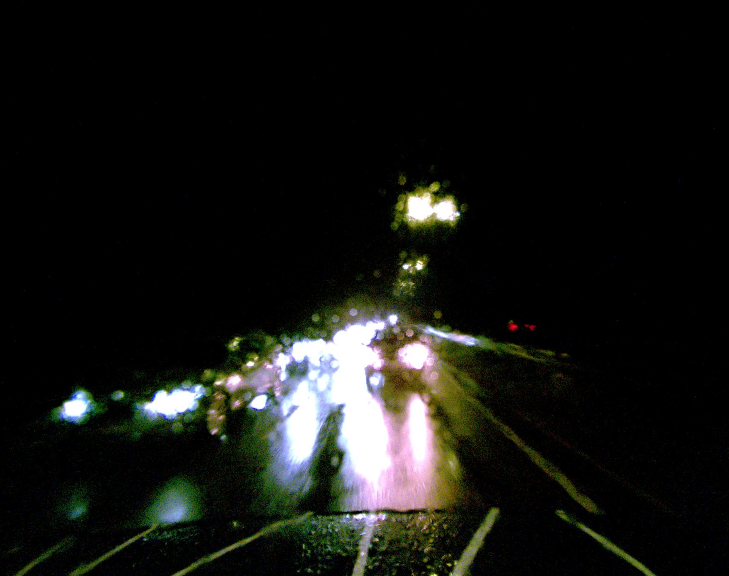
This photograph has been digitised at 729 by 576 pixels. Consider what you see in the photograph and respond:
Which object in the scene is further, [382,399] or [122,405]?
[382,399]

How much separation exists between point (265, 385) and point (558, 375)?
5978 mm

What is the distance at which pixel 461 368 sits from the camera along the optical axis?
11.6m

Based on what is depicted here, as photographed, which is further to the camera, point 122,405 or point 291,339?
point 291,339

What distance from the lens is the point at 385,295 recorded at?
350 inches

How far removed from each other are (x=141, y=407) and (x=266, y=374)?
292cm

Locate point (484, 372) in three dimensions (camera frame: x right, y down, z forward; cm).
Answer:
(356, 248, 1043)

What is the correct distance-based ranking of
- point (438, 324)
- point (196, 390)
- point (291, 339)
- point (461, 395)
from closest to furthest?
point (196, 390), point (461, 395), point (291, 339), point (438, 324)

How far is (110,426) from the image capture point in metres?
4.20

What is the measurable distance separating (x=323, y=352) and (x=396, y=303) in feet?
22.3

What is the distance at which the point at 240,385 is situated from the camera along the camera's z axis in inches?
232

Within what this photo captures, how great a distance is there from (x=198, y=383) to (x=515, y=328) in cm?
2809

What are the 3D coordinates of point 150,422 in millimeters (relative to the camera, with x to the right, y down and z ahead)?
(-2567, 1613, 4270)

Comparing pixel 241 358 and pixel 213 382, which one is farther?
pixel 241 358

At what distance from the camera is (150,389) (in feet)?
16.0

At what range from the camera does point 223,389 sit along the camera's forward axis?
17.7 feet

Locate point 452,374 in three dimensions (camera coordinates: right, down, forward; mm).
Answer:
(2646, 2566, 10581)

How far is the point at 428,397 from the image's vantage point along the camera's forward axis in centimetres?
770

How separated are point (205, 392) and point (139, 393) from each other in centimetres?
80

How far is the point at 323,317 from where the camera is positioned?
6713 centimetres

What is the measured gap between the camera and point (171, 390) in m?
4.78

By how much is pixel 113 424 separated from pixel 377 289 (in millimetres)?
5935

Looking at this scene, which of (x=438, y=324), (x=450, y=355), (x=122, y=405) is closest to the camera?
(x=122, y=405)
